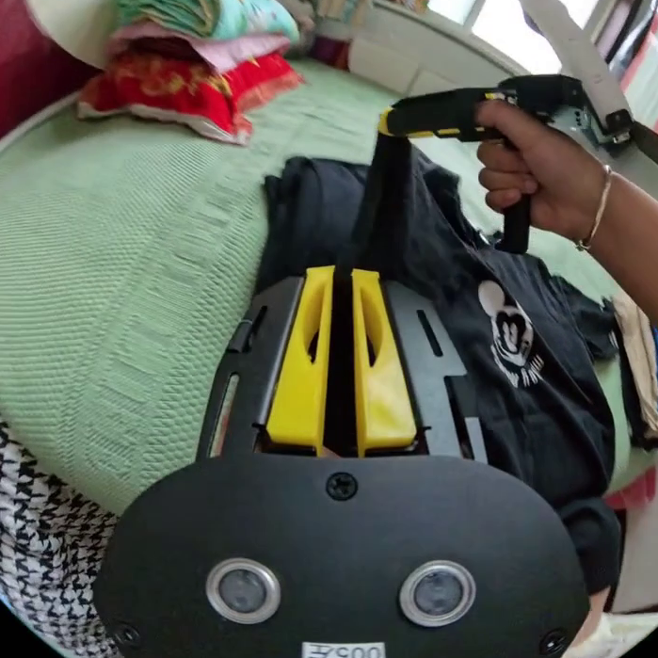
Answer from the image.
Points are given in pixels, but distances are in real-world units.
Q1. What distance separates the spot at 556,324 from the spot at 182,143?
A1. I get 85.5 cm.

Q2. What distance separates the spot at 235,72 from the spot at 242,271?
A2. I get 57.1 cm.

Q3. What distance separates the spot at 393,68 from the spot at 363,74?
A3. I get 18.9 cm.

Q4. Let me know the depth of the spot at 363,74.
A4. The spot at 363,74 sits about 107.8 cm away.

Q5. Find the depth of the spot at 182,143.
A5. The depth is 38.0 cm.

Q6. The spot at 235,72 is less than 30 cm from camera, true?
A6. No

